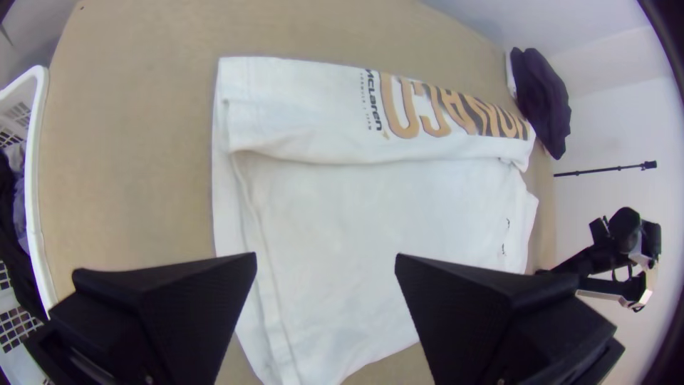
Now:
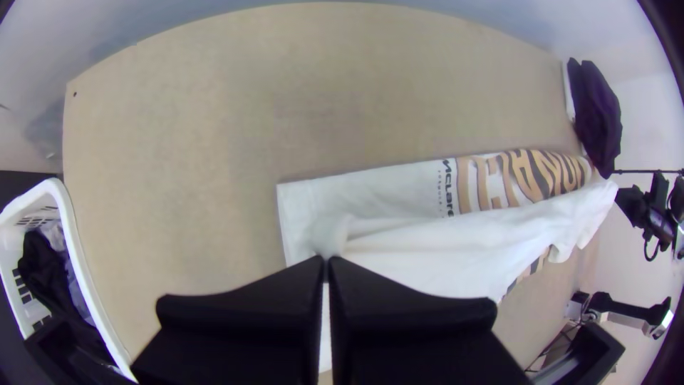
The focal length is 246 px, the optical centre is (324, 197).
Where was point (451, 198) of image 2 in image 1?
[375, 100]
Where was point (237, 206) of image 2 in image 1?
[184, 72]
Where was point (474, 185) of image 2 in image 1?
[399, 97]
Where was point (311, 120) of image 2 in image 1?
[256, 25]
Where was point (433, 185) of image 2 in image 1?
[356, 84]
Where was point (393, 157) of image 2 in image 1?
[320, 57]
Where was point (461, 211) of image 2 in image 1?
[386, 115]
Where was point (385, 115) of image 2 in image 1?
[316, 31]
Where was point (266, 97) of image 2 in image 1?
[227, 9]
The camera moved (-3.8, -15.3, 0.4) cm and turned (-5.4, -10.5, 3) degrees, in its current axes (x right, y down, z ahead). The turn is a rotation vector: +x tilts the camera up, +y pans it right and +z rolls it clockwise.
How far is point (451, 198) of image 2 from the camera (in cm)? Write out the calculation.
In image 1: (375, 100)
Lens distortion: too large to triangulate
Estimated depth ≈ 25.1 cm
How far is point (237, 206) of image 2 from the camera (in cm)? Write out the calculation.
In image 1: (184, 72)
Lens distortion: too large to triangulate
Estimated depth ≈ 21.1 cm
